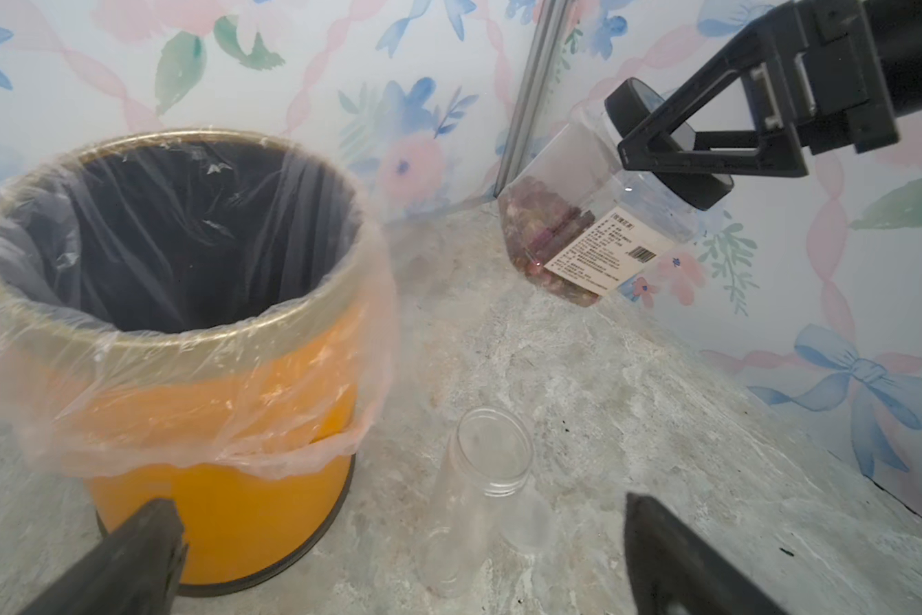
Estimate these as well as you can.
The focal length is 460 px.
**Question:** How should the TCP move, along its own three axes, to reach the black lid seen at [630, 104]?
Options: 13.2 centimeters left, 4.0 centimeters up, 21.5 centimeters forward | 13.2 centimeters left, 4.0 centimeters down, 21.5 centimeters forward | 13.2 centimeters right, 4.0 centimeters up, 21.5 centimeters forward | 13.2 centimeters right, 4.0 centimeters down, 21.5 centimeters forward
**Answer:** 13.2 centimeters right, 4.0 centimeters up, 21.5 centimeters forward

